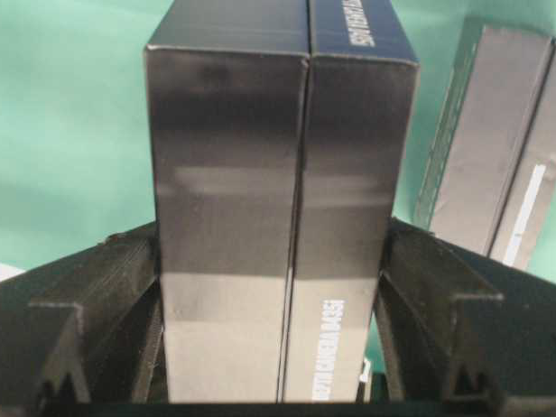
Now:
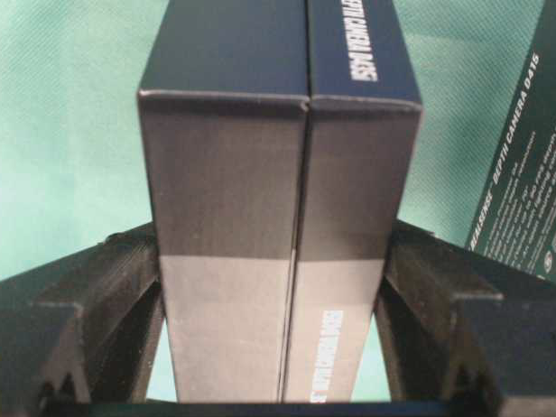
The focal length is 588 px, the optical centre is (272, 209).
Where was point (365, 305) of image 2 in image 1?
moved
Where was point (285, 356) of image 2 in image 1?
moved
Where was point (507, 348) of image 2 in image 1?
on the gripper
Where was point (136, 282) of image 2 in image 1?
on the gripper
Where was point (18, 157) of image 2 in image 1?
[136, 123]
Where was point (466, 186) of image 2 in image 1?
[419, 153]
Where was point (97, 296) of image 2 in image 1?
on the gripper
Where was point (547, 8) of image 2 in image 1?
[461, 39]
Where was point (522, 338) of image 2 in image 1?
on the gripper
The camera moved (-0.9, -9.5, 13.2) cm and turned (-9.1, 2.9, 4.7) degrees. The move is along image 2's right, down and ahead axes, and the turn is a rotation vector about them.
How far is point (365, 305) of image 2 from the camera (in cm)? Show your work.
Match in image 1: it moved, so can't triangulate
Estimated depth ≈ 13.2 cm
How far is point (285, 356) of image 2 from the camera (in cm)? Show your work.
Match in image 1: it moved, so can't triangulate
Estimated depth ≈ 14.2 cm
